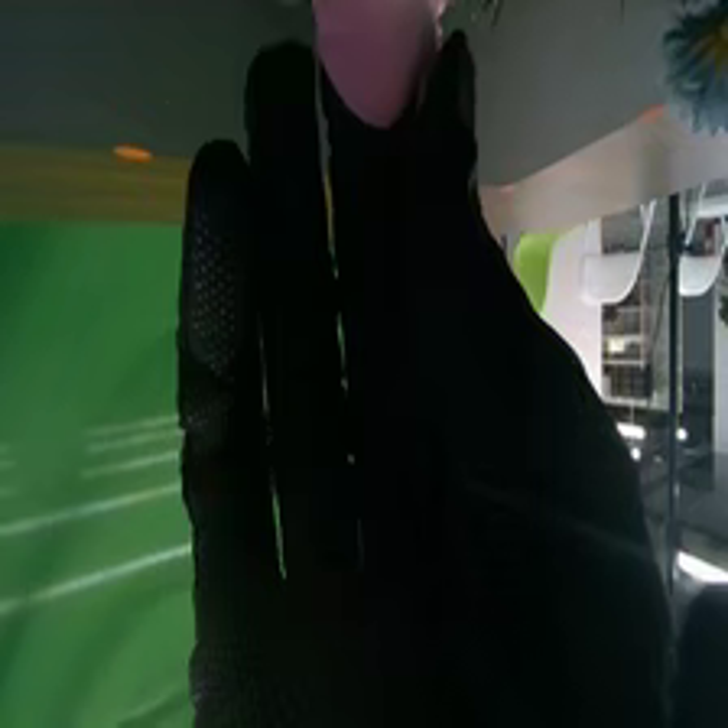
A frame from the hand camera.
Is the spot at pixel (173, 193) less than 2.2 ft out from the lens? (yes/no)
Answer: Yes.
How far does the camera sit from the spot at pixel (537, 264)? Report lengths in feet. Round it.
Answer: Close to 10 ft.
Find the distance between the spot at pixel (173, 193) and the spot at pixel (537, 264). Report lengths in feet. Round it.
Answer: 10 ft
